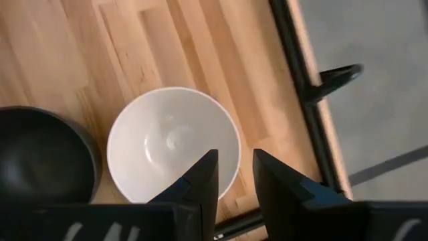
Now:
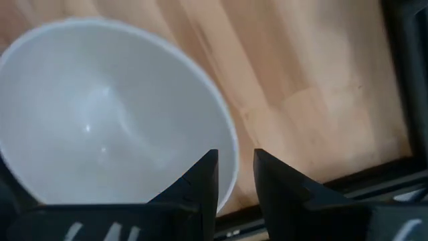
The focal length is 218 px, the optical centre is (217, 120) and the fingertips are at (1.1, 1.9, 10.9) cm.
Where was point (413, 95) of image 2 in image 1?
[317, 144]
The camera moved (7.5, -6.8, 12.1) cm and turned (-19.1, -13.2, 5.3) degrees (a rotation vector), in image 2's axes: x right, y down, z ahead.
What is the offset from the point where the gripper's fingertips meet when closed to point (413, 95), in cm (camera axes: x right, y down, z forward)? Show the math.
Match in image 1: (317, 144)
Lens distortion: small
Without the rotation = (317, 144) rotated by (19.1, 13.2, -5.3) degrees = (389, 54)
Parallax in y = 54 − 95 = -41 px
Pixels from centre = 54 − 120 = -66 px
Depth = (focal length × move down − pixels from centre × move ahead) ÷ parallax = (218 × (-6.8) − (-66) × 12.1) ÷ (-41) = (-1482.4 − (-798.6)) ÷ (-41) = -683.8 ÷ (-41) = 16.7 cm
Right of the camera ≈ 15.2 cm
Down from the camera ≈ -2.0 cm
From the fingertips = (right, down, depth) − fingertips = (15.2, -2.0, 16.7) − (1.1, 1.9, 10.9) = (14.1, -3.9, 5.8) cm
Between the fingers? no
